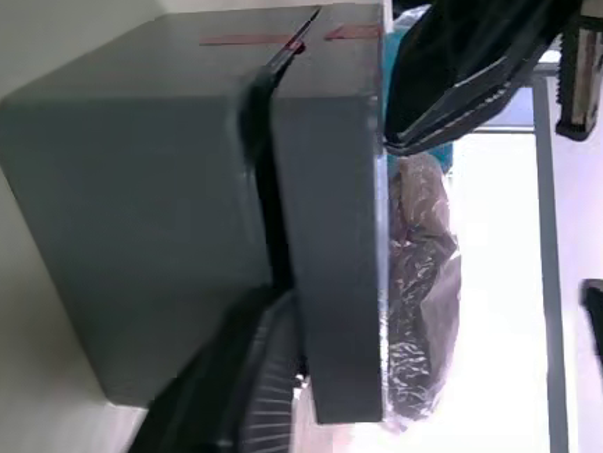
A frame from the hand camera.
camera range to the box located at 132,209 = 8.9 centimetres
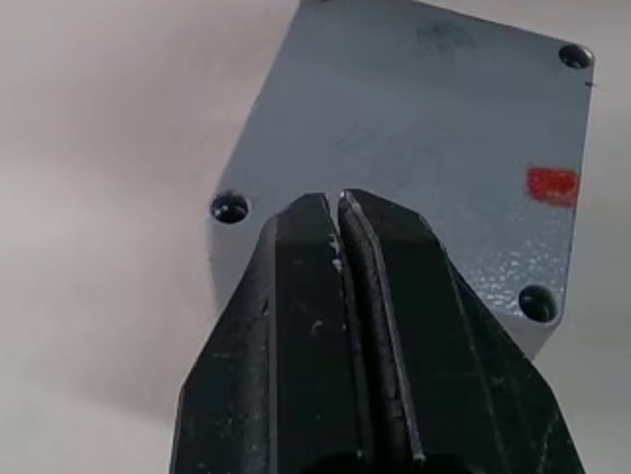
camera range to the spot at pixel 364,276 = 7.6 centimetres
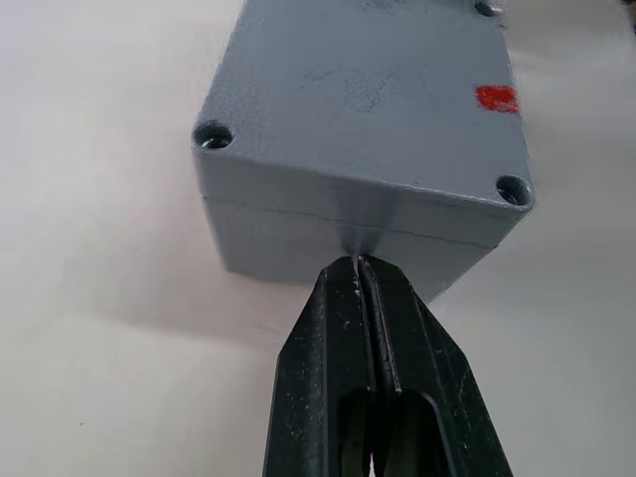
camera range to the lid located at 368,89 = 8.7 centimetres
